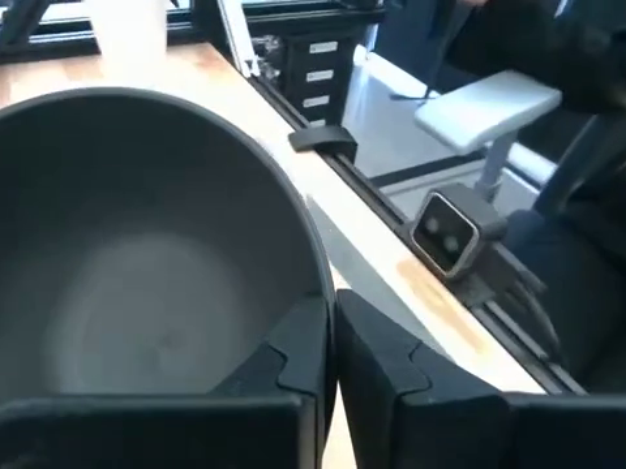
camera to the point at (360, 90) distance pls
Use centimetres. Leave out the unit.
241
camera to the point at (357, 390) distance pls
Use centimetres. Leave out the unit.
8
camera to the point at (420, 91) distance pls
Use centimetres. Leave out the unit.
244
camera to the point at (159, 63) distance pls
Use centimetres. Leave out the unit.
44
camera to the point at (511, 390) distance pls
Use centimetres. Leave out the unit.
24
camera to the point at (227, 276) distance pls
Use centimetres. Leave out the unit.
14
